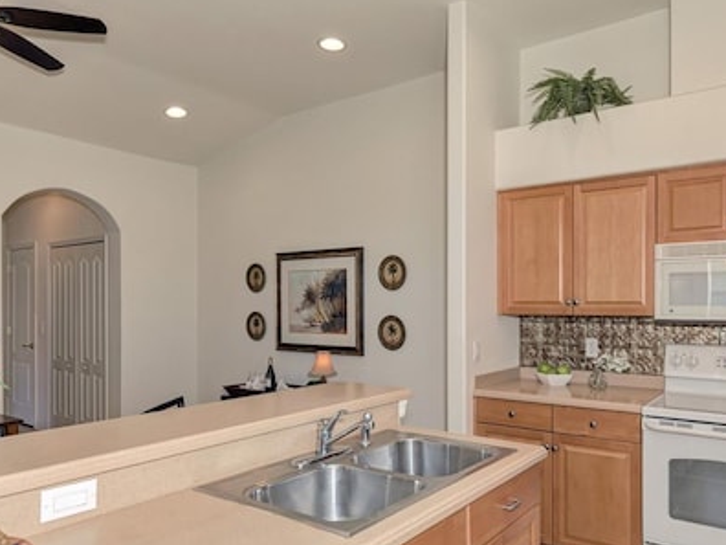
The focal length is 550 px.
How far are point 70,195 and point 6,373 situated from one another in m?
2.96

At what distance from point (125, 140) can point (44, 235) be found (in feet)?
7.27

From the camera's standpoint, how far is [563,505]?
112 inches

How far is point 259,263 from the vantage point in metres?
5.37

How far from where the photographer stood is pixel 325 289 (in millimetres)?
4752

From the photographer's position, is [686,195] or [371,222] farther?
[371,222]

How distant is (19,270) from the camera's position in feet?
23.8

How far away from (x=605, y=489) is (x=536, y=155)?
1.96 metres

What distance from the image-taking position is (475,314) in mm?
3241

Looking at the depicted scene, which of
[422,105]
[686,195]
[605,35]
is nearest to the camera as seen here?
[686,195]

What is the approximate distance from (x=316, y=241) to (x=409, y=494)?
11.3 feet

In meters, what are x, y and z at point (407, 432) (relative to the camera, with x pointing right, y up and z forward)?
(0.18, -0.63, 2.12)

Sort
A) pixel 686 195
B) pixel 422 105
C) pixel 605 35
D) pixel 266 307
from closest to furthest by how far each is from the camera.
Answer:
pixel 686 195
pixel 605 35
pixel 422 105
pixel 266 307

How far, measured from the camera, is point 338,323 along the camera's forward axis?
183 inches

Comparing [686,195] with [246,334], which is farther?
[246,334]

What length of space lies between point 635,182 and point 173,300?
4530 mm

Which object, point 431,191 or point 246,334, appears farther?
point 246,334

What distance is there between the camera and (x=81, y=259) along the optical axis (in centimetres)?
614

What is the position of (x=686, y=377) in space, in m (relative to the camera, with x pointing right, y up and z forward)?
(1.85, -0.60, 2.92)

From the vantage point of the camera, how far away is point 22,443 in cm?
158

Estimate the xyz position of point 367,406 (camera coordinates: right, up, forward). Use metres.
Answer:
(0.02, -0.52, 2.10)

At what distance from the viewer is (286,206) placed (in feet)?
17.0

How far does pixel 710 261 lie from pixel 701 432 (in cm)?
91
